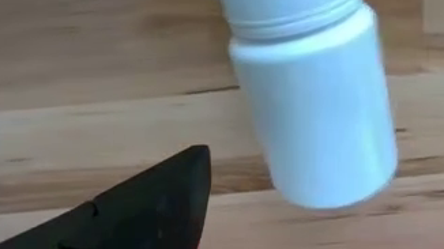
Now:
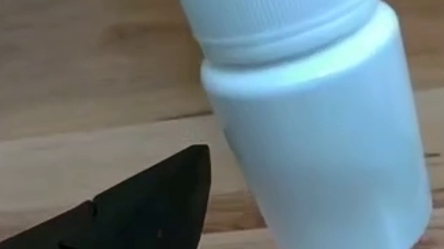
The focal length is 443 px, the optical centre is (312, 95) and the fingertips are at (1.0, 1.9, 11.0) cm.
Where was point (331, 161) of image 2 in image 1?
[322, 113]
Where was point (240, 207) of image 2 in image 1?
[242, 172]
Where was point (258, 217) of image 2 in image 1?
[257, 181]
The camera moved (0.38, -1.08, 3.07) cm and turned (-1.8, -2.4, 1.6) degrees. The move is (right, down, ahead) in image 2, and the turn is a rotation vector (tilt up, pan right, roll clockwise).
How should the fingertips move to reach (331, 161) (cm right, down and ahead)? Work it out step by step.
In image 1: (322, 113)
Lens distortion: small
Without the rotation = (322, 113) rotated by (1.8, 2.4, -1.6) degrees = (341, 99)
Parallax in y = 99 - 161 = -62 px
Pixels from centre = 99 - 95 = 4 px
Depth = (focal length * move down - pixels from centre * move ahead) / parallax = (443 * (-1.08) - 4 * 3.07) / (-62) = (-478.44 - 12.28) / (-62) = -490.72 / (-62) = 7.9 cm
Right of the camera = (x - centre x) * depth / focal length = (331 - 312) * 7.9 / 443 = 0.3 cm
Down from the camera = (y - centre y) * depth / focal length = (161 - 95) * 7.9 / 443 = 1.2 cm
From the fingertips = (right, down, depth) - fingertips = (0.3, 1.2, 7.9) - (1.0, 1.9, 11.0) = (-0.7, -0.7, -3.1) cm
Between the fingers? maybe
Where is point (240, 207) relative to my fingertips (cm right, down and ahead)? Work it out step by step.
In image 1: (242, 172)
Lens distortion: small
Without the rotation = (242, 172) rotated by (1.8, 2.4, -1.6) degrees = (263, 159)
Parallax in y = 159 - 207 = -48 px
Pixels from centre = 159 - 95 = 64 px
Depth = (focal length * move down - pixels from centre * move ahead) / parallax = (443 * (-1.08) - 64 * 3.07) / (-48) = (-478.44 - 196.48) / (-48) = -674.92 / (-48) = 14.1 cm
Right of the camera = (x - centre x) * depth / focal length = (240 - 312) * 14.1 / 443 = -2.3 cm
Down from the camera = (y - centre y) * depth / focal length = (207 - 95) * 14.1 / 443 = 3.6 cm
From the fingertips = (right, down, depth) - fingertips = (-2.3, 3.6, 14.1) - (1.0, 1.9, 11.0) = (-3.3, 1.7, 3.1) cm
Between the fingers? no
